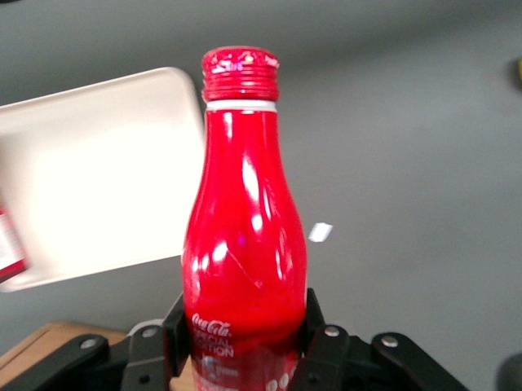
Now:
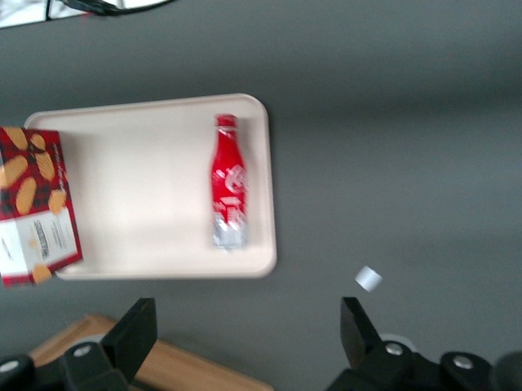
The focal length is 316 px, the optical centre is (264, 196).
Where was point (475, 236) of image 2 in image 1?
[412, 172]
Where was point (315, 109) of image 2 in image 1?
hidden
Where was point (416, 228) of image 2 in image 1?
[357, 174]
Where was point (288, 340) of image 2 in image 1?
hidden
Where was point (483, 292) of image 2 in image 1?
[428, 225]
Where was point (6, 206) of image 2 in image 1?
out of view
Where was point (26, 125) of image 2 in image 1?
out of view
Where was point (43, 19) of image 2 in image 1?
out of view
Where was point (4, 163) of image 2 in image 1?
out of view
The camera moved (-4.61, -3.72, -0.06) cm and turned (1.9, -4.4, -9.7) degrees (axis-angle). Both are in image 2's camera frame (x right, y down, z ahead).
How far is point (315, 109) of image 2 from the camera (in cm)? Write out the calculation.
Same point in image 1: hidden, so can't triangulate
Depth: about 44.9 cm
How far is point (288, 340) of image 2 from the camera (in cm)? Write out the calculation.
Same point in image 1: hidden, so can't triangulate
Depth: about 48.9 cm
